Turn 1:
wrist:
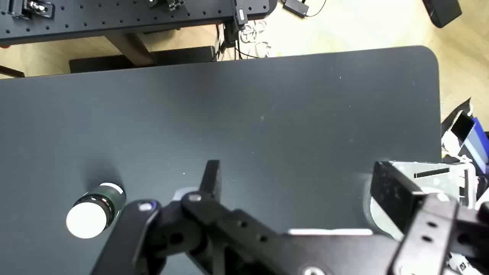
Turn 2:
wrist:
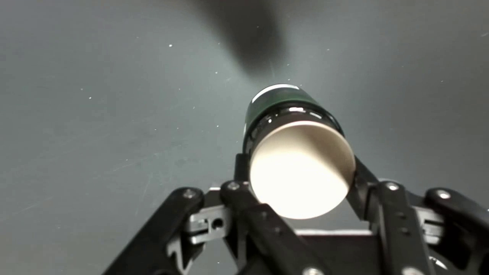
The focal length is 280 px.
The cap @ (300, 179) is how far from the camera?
The depth is 15.3 cm.
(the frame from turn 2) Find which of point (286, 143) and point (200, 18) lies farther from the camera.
Point (200, 18), it's more distant.
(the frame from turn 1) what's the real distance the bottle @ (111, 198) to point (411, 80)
Just about 67.9 cm.
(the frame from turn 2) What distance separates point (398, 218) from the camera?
Approximately 9.4 cm.
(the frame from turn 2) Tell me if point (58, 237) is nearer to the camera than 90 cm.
yep
